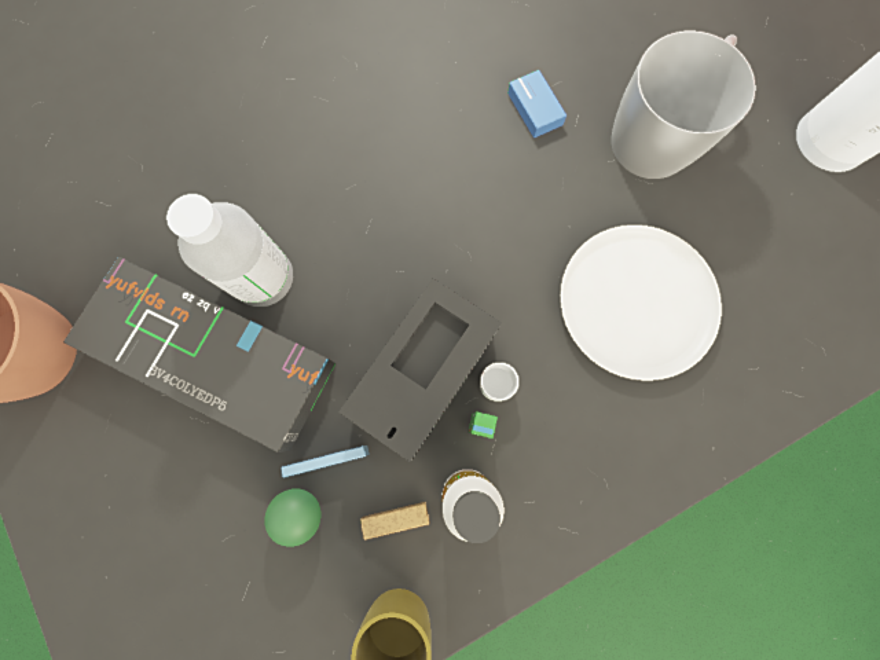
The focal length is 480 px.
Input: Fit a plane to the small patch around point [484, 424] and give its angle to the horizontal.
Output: about 0°
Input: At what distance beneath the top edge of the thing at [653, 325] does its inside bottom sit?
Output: about 0.9 centimetres
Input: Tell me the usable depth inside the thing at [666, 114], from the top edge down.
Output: about 8.3 centimetres
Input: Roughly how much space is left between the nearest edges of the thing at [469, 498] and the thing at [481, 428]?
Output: about 2.9 centimetres
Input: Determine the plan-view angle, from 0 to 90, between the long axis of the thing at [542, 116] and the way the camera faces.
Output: about 26°
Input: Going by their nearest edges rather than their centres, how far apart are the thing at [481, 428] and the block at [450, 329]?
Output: about 2.1 centimetres
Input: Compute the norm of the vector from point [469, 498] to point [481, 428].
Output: about 6.8 centimetres
